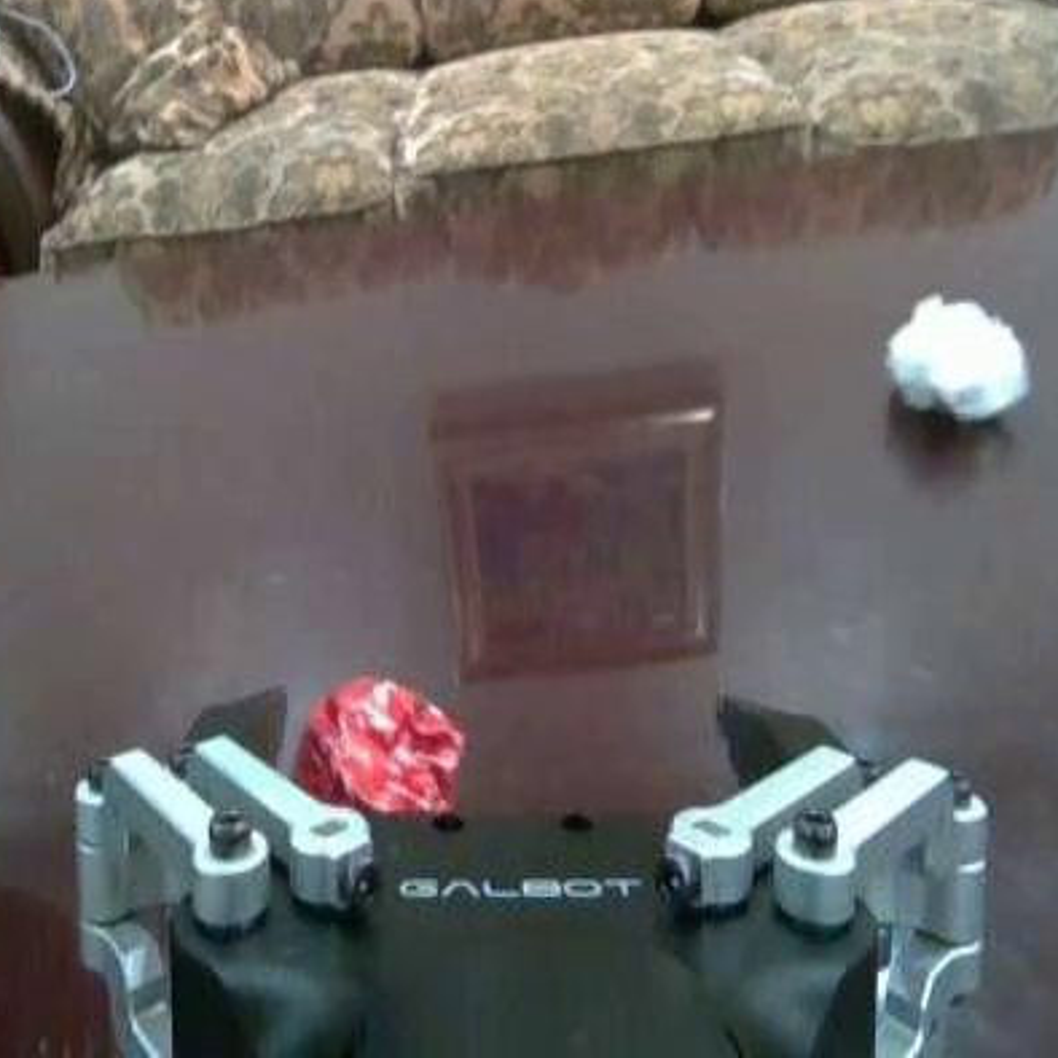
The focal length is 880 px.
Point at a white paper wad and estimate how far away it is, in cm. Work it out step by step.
Location: (957, 358)
Edges: (947, 413), (973, 301)
Apparent size = √((973 - 947)² + (413 - 301)²) = 115 px
Real size ≈ 5.9 cm
Distance from the camera = focal length · real size / apparent size = 880 · 5.9 / 115 = 45.1 cm
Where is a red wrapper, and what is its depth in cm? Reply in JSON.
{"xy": [385, 745], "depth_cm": 28.6}
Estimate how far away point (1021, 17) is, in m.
1.27
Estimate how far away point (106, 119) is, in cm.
134.1
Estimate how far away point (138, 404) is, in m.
0.61
